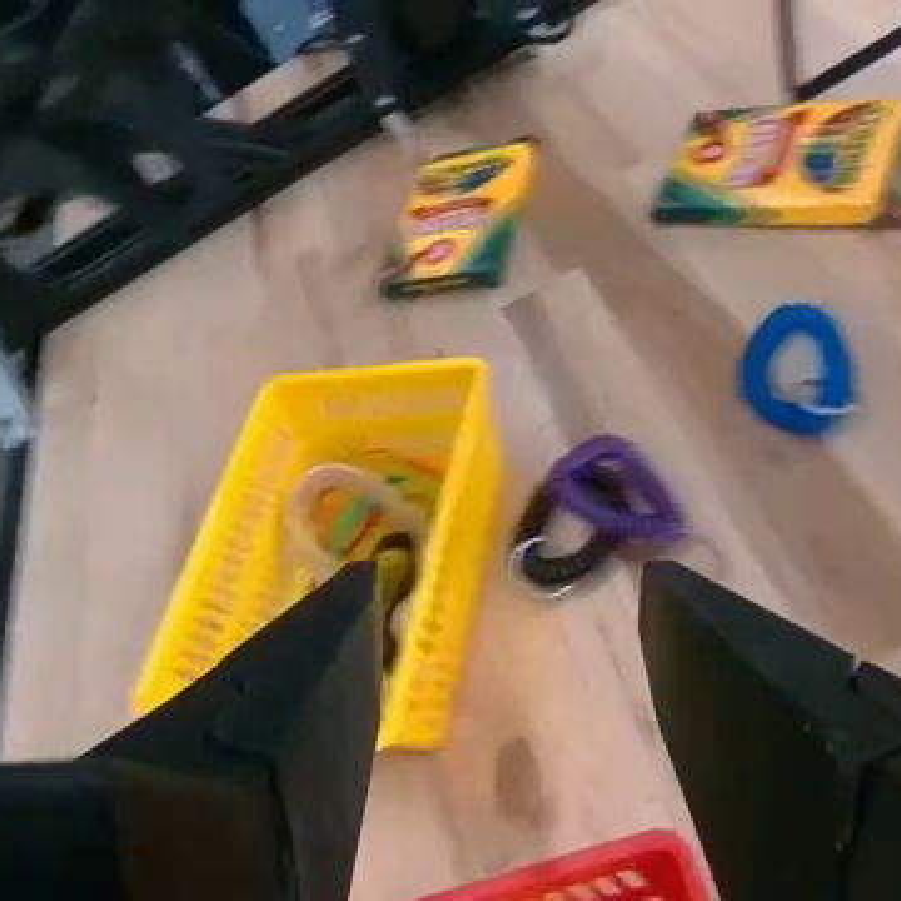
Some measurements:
If this photo were printed on thin paper and viewed from the printed side, on which side would the red basket @ (636, 867) be: left or right?
(a) left (b) right
Answer: b
Would cropping away the right half of the photo leave the yellow-and-green crayon box @ (809, 163) in it?
(a) no (b) yes
Answer: a
Is the red basket @ (636, 867) more or less of a hazard to an arm working on the right side of the view than to one on the left?
(a) more (b) less
Answer: a
To slide the yellow-and-green crayon box @ (809, 163) toward the centre of the photo, which side of it should you push on, left or right?
(a) right (b) left
Answer: a
